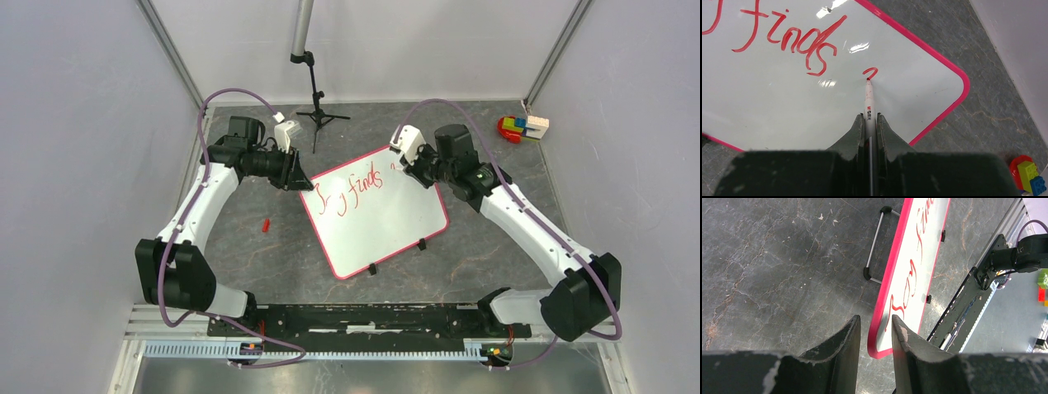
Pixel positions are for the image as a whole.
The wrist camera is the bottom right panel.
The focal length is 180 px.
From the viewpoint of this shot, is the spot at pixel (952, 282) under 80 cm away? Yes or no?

Yes

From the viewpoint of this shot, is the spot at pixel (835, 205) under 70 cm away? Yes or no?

Yes

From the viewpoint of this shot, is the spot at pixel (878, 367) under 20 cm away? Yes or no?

No

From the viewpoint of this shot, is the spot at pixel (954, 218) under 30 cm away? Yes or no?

No

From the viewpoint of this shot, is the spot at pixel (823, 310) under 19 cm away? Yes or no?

No

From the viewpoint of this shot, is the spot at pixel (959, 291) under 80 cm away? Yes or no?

Yes

